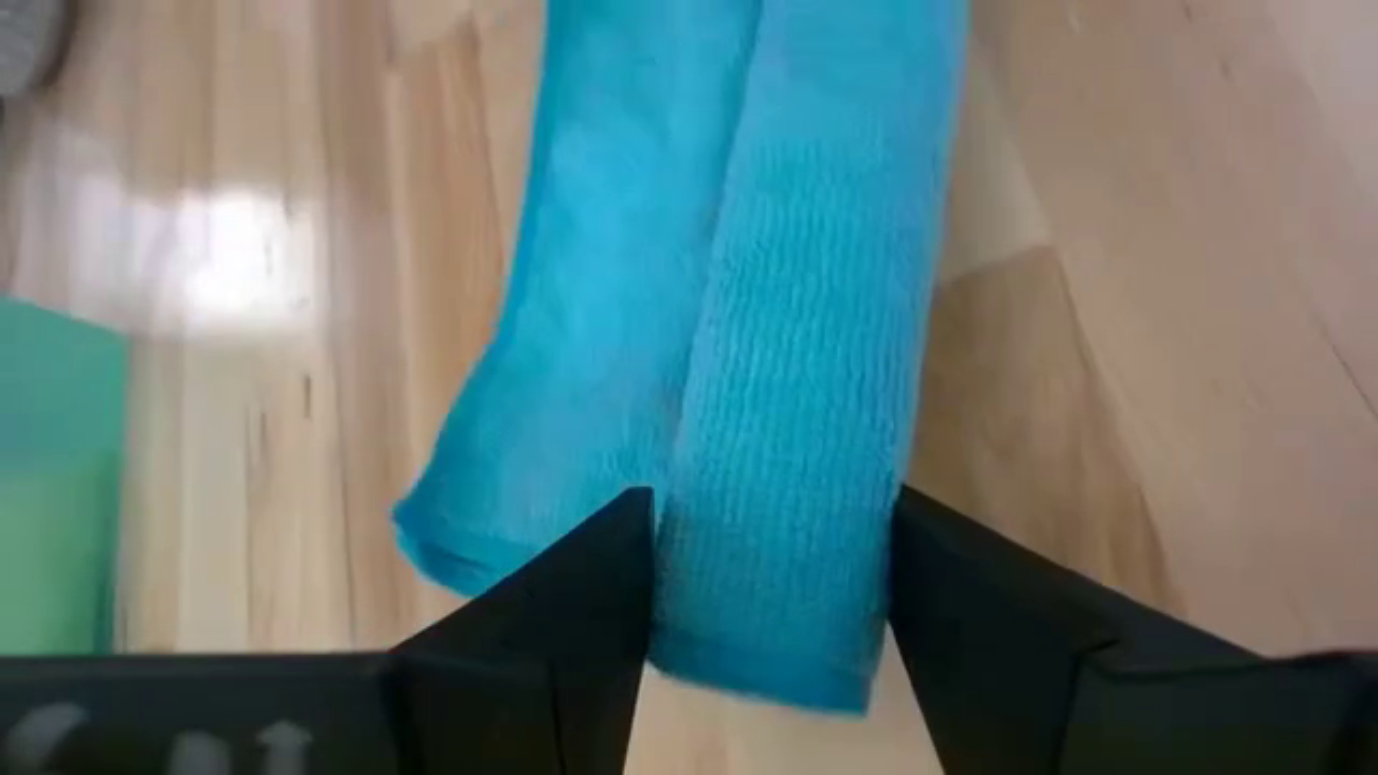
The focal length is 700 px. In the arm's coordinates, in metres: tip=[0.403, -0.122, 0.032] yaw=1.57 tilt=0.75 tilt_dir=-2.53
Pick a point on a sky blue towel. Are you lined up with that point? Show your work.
Sky blue towel: at (733, 323)
Spot straight below the gripper: (759, 516)
Offset right in the image ~ 0.001 m
Offset up in the image ~ 0.029 m
Image right, in the arm's axes = (cos(yaw), sin(yaw)) = (cos(1.57), sin(1.57)) = (0.001, 1.000)
Image up, in the arm's axes = (-sin(yaw), cos(yaw)) = (-1.000, 0.001)
Move = offset right * image right + offset up * image up = 0.001 * (0.001, 1.000) + 0.029 * (-1.000, 0.001) = (-0.029, 0.001) m
Goal = tip + move = (0.403, -0.122) + (-0.029, 0.001) = (0.374, -0.121) m
Distance to move = sqrt((-0.029)**2 + 0.001**2) = 0.029 m
Lined up (within 0.02 m)? 0.029 >= 0.02, so no
